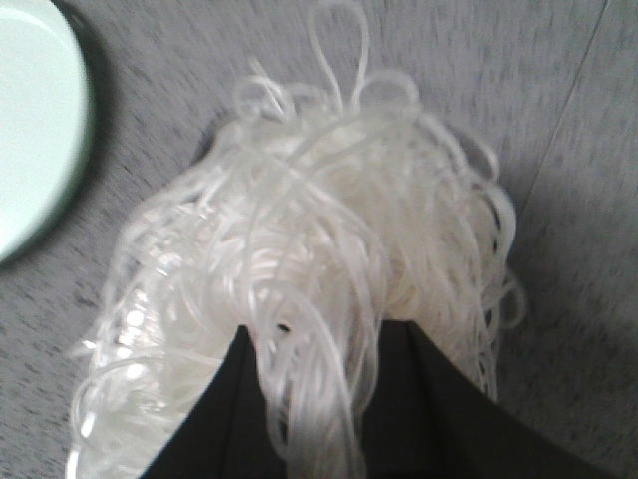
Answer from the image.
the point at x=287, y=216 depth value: 14.1 cm.
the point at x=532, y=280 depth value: 22.7 cm.
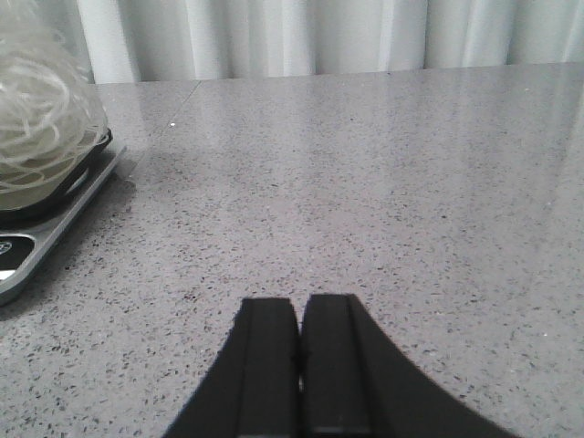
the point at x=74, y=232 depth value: 30.4 cm.
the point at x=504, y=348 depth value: 20.4 cm.
